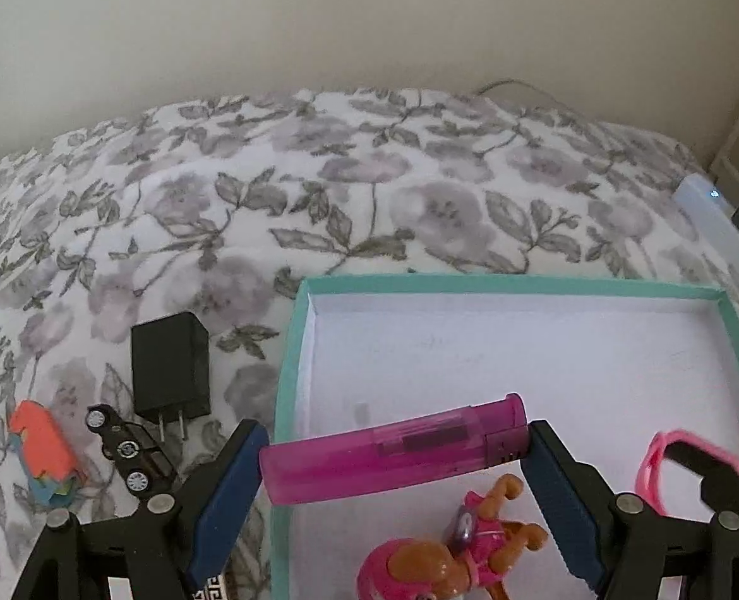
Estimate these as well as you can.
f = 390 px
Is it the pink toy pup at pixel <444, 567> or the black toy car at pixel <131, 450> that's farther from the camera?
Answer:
black toy car
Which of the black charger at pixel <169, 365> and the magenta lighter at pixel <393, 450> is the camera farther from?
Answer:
black charger
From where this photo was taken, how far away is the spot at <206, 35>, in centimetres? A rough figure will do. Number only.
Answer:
36
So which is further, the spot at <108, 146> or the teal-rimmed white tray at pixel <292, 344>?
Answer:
spot at <108, 146>
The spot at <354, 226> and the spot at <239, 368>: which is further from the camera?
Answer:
spot at <354, 226>
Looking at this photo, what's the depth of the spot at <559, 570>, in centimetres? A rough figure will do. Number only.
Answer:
14
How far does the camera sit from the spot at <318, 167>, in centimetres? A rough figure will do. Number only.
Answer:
30
